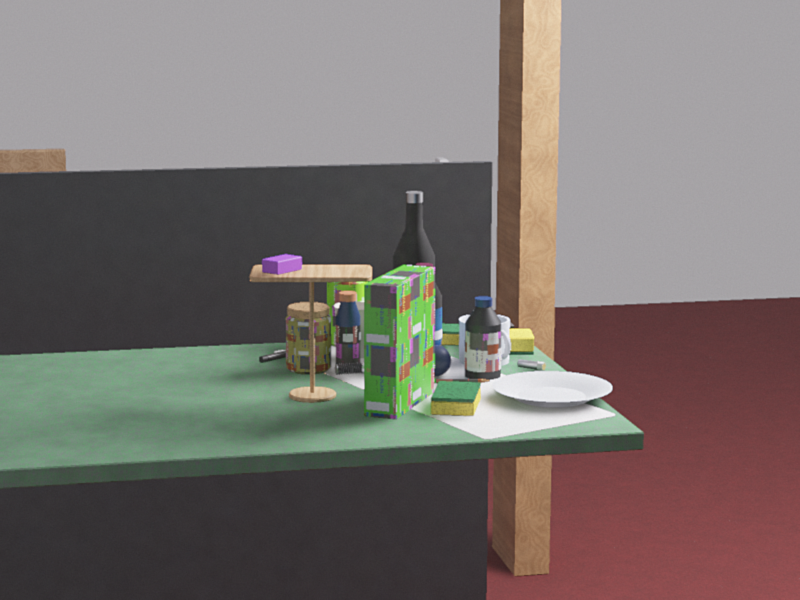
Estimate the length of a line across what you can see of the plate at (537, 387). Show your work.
Actual size ≈ 19.0 cm
Opposite edges: (492, 385), (608, 392)
Apparent size = √((608 - 492)² + (392 - 385)²) = 116 px
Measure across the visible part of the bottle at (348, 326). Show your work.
Actual size ≈ 12.4 cm
Opposite edges: (348, 291), (348, 362)
Apparent size = 362 - 291 = 71 px
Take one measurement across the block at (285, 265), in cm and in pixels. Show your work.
Actual size ≈ 6.6 cm
Opposite edges: (262, 265), (301, 265)
Apparent size = 301 - 262 = 39 px
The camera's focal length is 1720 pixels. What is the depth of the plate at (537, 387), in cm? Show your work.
Distance = focal length · actual size / apparent size = 1720 · 19.0 / 116 = 281.7 cm
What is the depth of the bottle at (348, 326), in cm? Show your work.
Distance = focal length · actual size / apparent size = 1720 · 12.4 / 71 = 300.4 cm
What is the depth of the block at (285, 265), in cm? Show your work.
Distance = focal length · actual size / apparent size = 1720 · 6.6 / 39 = 291.1 cm
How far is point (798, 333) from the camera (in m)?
7.325
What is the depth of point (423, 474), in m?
3.600
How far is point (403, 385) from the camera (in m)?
2.725
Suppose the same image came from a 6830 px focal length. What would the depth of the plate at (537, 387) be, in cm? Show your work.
Distance = focal length · actual size / apparent size = 6830 · 19.0 / 116 = 1118.7 cm
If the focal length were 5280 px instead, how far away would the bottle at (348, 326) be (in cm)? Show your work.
Distance = focal length · actual size / apparent size = 5280 · 12.4 / 71 = 922.1 cm
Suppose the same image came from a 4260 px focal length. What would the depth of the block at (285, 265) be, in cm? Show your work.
Distance = focal length · actual size / apparent size = 4260 · 6.6 / 39 = 720.9 cm
